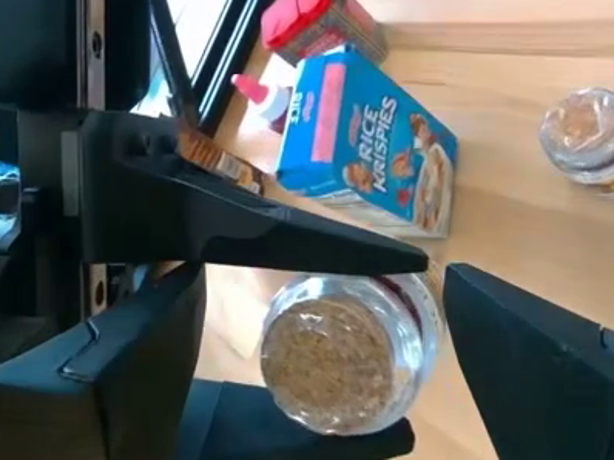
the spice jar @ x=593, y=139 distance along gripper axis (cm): 12.4
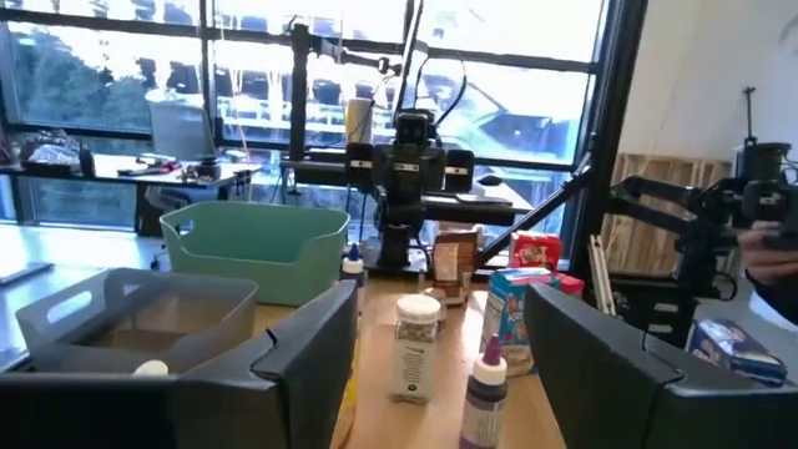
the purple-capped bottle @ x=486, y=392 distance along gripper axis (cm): 17.6
